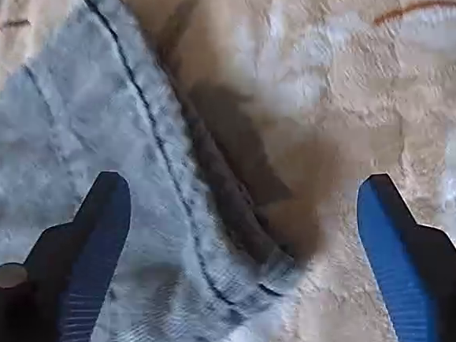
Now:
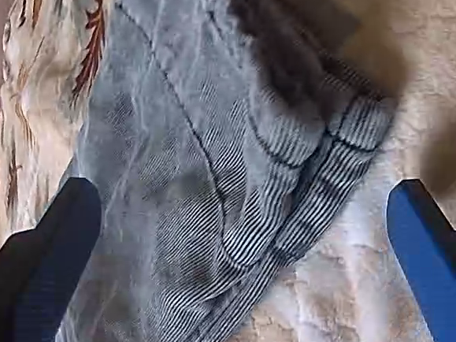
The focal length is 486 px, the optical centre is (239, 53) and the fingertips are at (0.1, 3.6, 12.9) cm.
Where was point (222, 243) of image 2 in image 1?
[113, 341]
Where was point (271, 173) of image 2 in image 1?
[207, 304]
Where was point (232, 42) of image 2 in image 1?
[184, 182]
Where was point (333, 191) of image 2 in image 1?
[237, 319]
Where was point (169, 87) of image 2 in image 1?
[66, 174]
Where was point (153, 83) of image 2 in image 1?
[41, 160]
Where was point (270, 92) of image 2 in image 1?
[227, 242]
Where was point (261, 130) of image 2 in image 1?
[209, 268]
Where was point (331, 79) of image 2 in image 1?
[265, 236]
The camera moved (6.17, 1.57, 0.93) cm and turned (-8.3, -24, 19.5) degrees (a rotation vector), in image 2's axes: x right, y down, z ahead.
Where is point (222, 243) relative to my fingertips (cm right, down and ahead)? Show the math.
Same point in image 1: (113, 341)
Lens distortion: large, but it mostly cancels out here
With the camera's turn undone = (113, 341) rotated by (8.3, 24, -19.5) degrees = (405, 248)
Disparity in x = 405 − 222 = 183 px
Pixels from centre = 405 − 239 = 166 px
Depth = (focal length × move right − pixels from centre × move ahead) ÷ disparity = (486 × 6.17 − 166 × 0.93) ÷ 183 = (2998.62 − 154.38) ÷ 183 = 2844.24 ÷ 183 = 15.5 cm
Right of the camera ≈ -0.6 cm
Down from the camera ≈ 6.5 cm
Offset = (right, down, depth) − fingertips = (-0.6, 6.5, 15.5) − (0.1, 3.6, 12.9) = (-0.7, 2.9, 2.6) cm
Would closing now pinch that exact spot? no
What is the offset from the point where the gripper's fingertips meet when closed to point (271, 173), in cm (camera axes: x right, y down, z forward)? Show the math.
Same point in image 1: (207, 304)
Lens distortion: large, but it mostly cancels out here
With the camera's turn undone = (207, 304) rotated by (8.3, 24, -19.5) degrees = (490, 201)
Disparity in x = 490 − 271 = 219 px
Pixels from centre = 490 − 239 = 251 px
Depth = (focal length × move right − pixels from centre × move ahead) ÷ disparity = (486 × 6.17 − 251 × 0.93) ÷ 219 = (2998.62 − 233.43) ÷ 219 = 2765.19 ÷ 219 = 12.6 cm
Right of the camera = (x − centre x) × depth ÷ focal length = (271 − 239) × 12.6 ÷ 486 = 0.8 cm
Down from the camera = (y − centre y) × depth ÷ focal length = (173 − 53) × 12.6 ÷ 486 = 3.1 cm
Offset = (right, down, depth) − fingertips = (0.8, 3.1, 12.6) − (0.1, 3.6, 12.9) = (0.7, -0.5, -0.3) cm
Would closing now pinch that exact spot? yes
